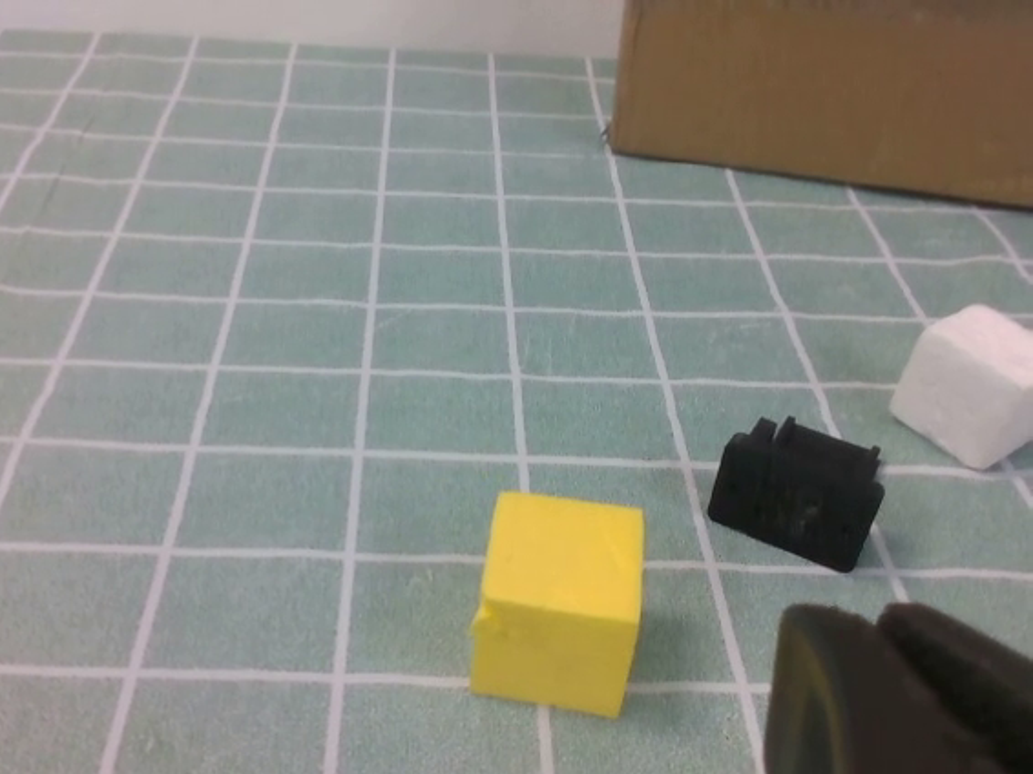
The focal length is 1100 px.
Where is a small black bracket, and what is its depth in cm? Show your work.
Location: (796, 495)
Endpoints: (776, 546), (819, 432)
Span in the image = √((819 − 776)² + (546 − 432)²) = 122 px
Real span ≈ 3.3 cm
Depth = focal length × real span / span in the image = 1100 × 3.3 / 122 = 29.8 cm
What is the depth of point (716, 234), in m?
0.431
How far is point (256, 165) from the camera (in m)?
0.461
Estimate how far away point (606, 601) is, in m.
0.239
